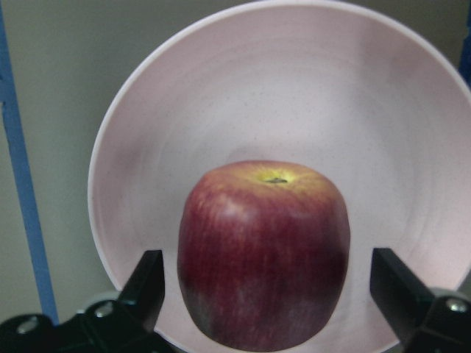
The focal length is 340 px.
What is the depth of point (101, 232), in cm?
17.2
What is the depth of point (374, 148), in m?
0.178
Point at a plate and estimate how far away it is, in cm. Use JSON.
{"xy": [326, 86], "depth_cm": 16.7}
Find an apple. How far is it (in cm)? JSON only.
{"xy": [263, 237], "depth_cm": 12.2}
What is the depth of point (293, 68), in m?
0.163
